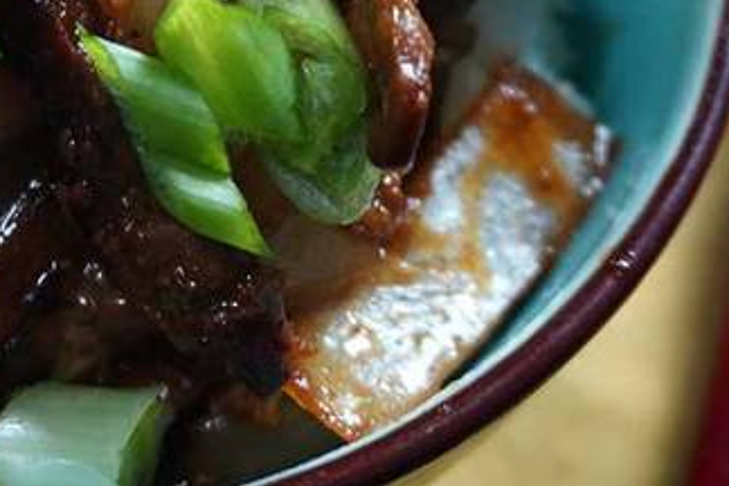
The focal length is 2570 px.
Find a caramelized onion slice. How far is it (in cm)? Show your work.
Location: (442, 255)
Edges: (307, 408), (577, 106)
Size in the image = √((577 − 307)² + (408 − 106)²) = 405 px
Real size ≈ 3.4 cm
Depth = focal length × real size / size in the image = 2570 × 3.4 / 405 = 21.6 cm
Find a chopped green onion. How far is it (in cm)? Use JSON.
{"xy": [318, 102], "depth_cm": 19.6}
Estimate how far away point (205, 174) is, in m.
0.196
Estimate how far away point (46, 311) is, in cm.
20.9
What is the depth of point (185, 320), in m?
0.200
